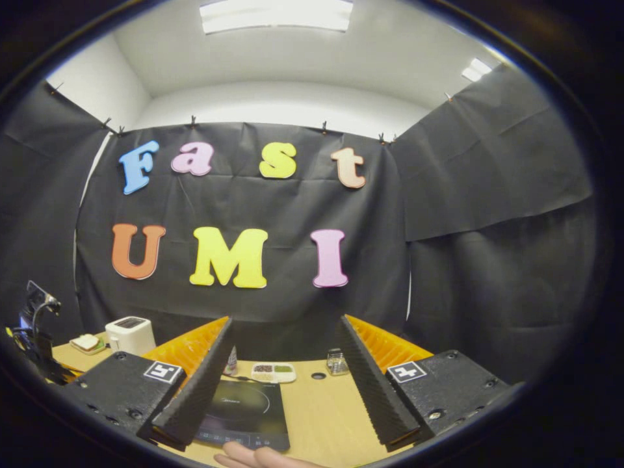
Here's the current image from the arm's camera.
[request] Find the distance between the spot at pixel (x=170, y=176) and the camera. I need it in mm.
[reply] 921
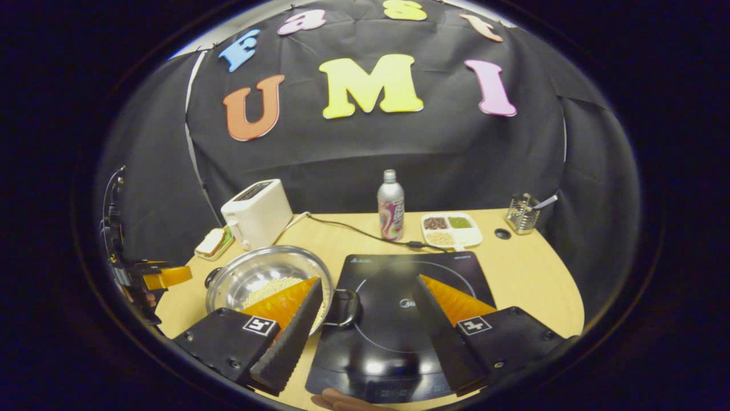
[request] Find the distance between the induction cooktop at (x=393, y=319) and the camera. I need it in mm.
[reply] 226
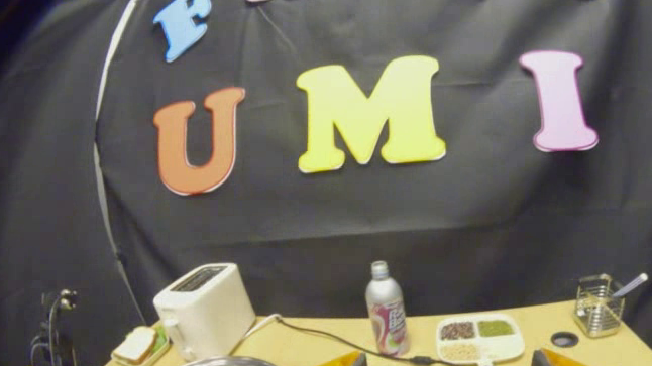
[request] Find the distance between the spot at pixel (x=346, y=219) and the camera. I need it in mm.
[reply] 784
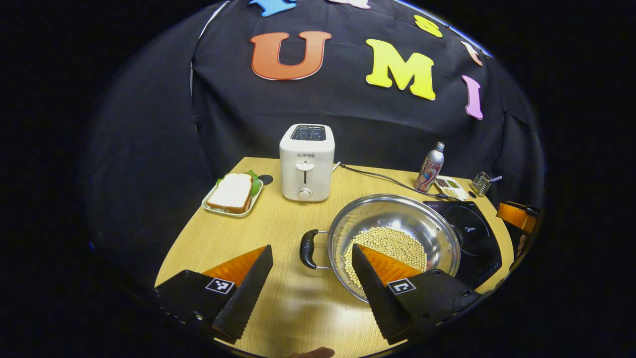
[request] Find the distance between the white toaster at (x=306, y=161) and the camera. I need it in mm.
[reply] 322
